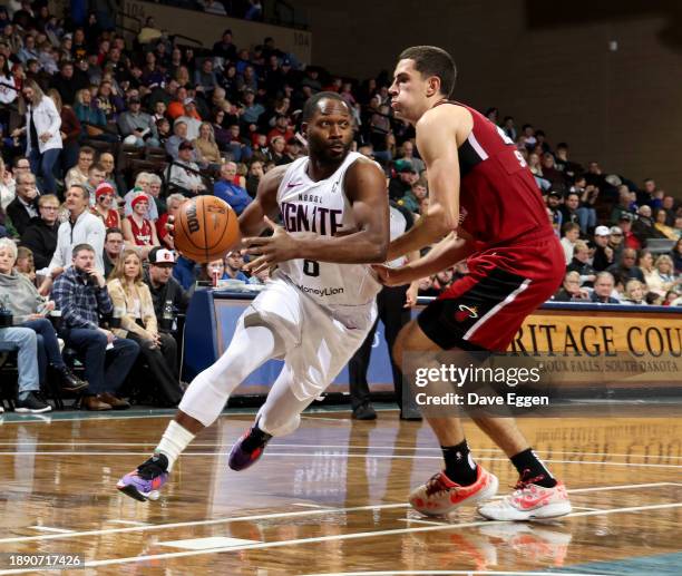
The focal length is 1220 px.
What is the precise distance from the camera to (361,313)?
5.94m

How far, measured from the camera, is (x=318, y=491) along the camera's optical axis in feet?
20.2

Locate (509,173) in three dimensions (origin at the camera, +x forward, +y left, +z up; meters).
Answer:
(5.40, -0.74, 0.51)

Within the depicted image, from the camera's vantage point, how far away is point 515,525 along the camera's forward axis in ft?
17.4

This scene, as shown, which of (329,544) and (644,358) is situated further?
(644,358)

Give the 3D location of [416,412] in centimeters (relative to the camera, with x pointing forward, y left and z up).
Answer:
(1093, -67, -111)

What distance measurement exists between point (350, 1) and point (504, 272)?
25.8 metres

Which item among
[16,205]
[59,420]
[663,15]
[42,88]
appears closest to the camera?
[59,420]

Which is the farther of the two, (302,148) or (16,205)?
(302,148)

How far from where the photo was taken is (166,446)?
535cm

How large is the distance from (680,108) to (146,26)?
11.7 m

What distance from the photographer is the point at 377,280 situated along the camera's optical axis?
19.3 ft

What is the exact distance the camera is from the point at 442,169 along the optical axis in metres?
5.17

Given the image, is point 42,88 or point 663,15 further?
point 663,15

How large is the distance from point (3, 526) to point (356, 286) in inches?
78.5

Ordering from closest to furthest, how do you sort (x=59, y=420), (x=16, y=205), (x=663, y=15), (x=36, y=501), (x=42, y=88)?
(x=36, y=501) → (x=59, y=420) → (x=16, y=205) → (x=42, y=88) → (x=663, y=15)

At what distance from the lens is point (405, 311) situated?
10820 millimetres

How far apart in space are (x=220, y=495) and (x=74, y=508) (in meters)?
0.82

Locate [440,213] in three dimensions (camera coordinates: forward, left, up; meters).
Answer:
(5.12, -0.42, 0.31)

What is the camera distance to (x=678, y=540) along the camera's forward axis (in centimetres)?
487

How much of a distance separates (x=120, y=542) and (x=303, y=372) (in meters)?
1.53

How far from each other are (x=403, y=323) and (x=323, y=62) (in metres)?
19.8

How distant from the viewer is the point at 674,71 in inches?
1049
